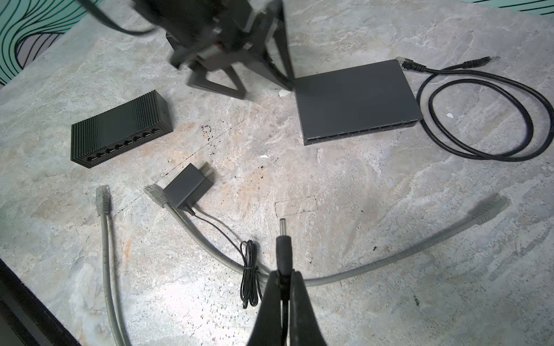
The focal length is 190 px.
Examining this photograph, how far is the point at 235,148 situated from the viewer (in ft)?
0.975

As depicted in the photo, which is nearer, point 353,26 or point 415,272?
point 415,272

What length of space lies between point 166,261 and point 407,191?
1.041ft

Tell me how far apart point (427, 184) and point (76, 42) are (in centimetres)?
73.3

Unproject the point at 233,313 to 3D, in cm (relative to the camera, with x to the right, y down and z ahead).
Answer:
(-5.8, 15.1, 21.9)

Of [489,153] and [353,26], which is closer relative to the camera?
[489,153]

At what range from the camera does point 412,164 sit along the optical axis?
0.261 meters

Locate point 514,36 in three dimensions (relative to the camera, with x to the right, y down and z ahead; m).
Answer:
(0.380, -0.208, 0.322)

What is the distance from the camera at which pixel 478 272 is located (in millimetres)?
211

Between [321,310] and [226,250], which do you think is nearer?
[321,310]

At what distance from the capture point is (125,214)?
0.276m

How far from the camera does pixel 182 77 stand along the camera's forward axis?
365 mm

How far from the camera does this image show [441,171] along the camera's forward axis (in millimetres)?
254

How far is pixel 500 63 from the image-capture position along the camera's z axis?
0.305 m

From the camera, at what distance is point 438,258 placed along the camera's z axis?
0.719 feet

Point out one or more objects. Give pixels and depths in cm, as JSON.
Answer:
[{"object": "ribbed switch", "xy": [120, 125], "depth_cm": 30.4}, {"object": "barrel plug", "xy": [283, 248], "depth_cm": 9.1}]

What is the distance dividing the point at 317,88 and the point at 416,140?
0.510 feet

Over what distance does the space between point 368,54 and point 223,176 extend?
0.309 metres
